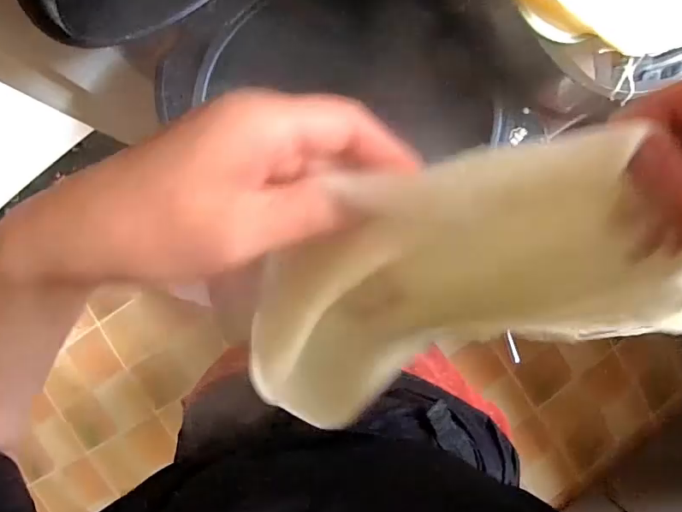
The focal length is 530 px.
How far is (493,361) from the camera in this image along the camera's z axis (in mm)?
1335

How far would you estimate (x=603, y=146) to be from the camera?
0.166 metres

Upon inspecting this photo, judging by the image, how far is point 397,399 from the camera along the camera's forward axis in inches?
17.97

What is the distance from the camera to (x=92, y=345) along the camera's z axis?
133.0 cm

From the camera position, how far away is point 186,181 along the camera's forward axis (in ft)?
0.557

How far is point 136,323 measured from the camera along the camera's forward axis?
4.205ft

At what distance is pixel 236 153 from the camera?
17.8 cm

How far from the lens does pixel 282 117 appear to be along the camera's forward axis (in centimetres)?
18.6

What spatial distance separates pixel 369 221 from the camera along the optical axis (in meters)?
0.204
